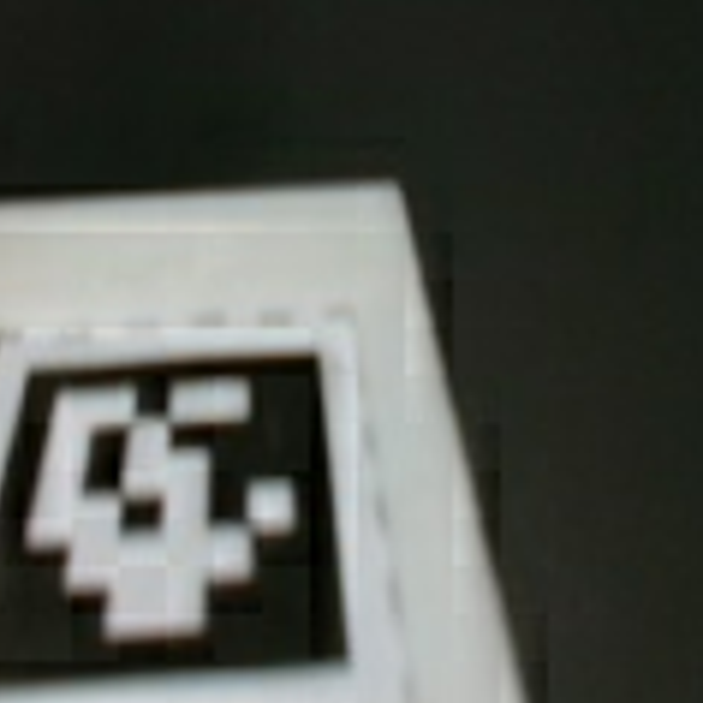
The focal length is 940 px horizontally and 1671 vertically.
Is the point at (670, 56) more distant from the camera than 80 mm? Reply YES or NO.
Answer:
YES
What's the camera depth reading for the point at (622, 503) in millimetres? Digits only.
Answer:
152
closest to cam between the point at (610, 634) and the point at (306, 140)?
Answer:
point at (306, 140)
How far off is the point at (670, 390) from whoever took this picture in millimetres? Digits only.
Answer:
149
